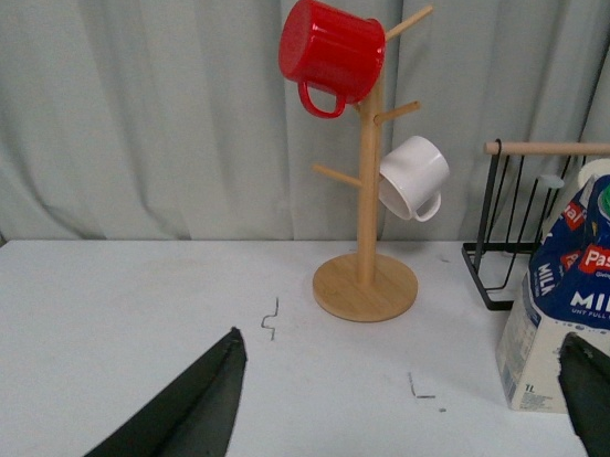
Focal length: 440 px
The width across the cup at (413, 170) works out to 9 cm.
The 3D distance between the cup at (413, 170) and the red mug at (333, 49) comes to 16 cm.
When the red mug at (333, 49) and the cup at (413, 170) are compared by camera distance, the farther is the cup.
